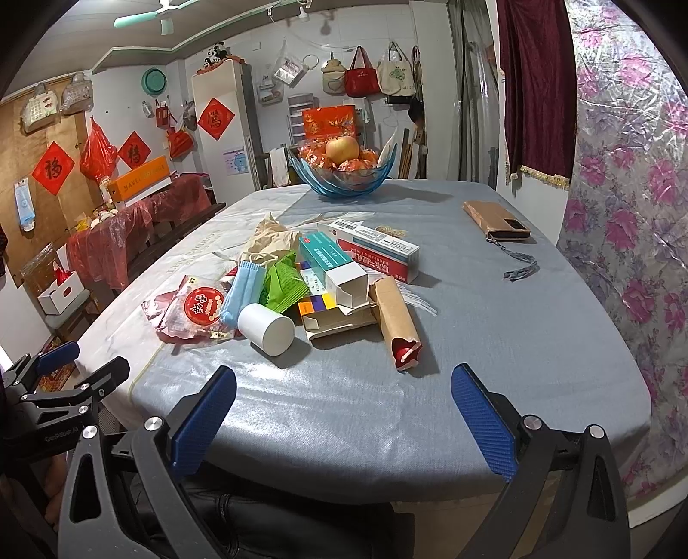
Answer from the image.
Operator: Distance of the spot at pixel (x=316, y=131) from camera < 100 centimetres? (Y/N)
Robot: N
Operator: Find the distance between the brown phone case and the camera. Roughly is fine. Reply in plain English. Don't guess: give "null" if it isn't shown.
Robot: From the viewpoint of this photo, the brown phone case is 39 centimetres away.
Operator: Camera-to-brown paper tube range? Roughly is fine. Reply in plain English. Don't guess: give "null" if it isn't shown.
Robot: From the lens, the brown paper tube is about 21 centimetres away.
